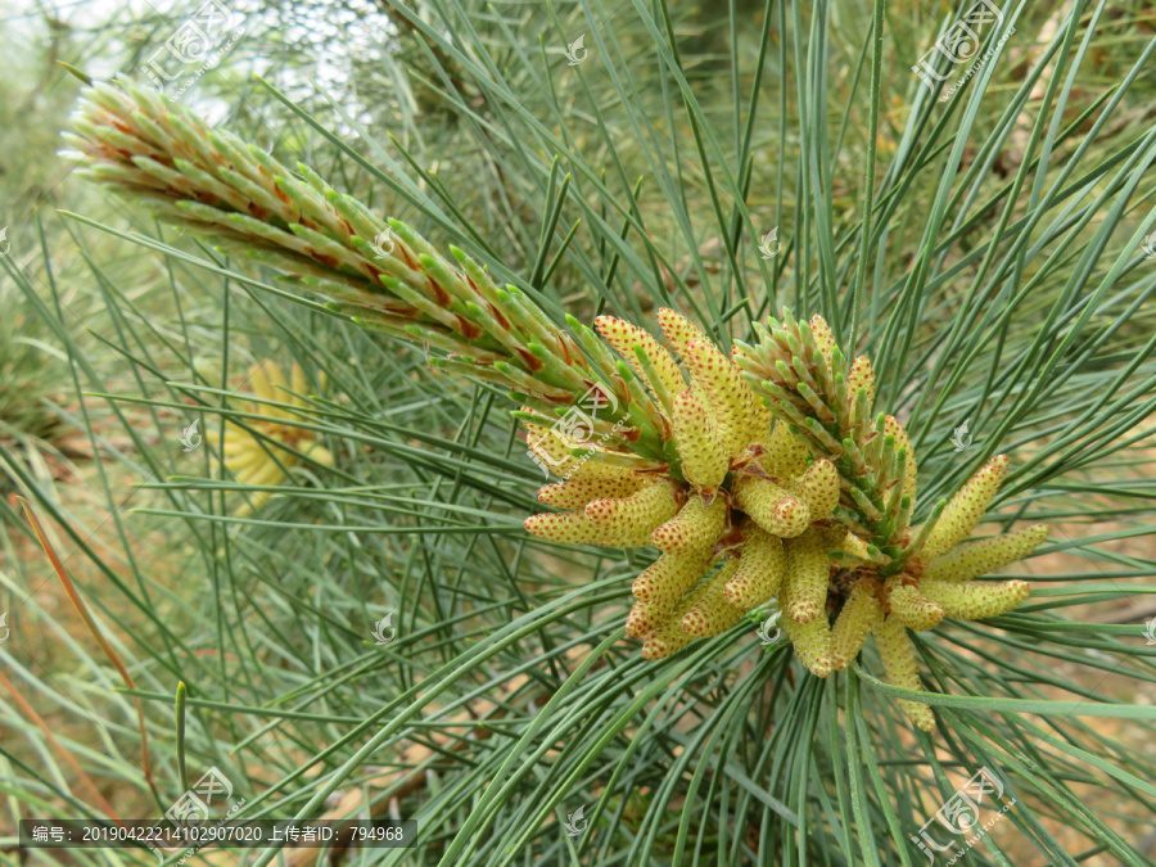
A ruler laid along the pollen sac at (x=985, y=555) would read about 1.8cm.
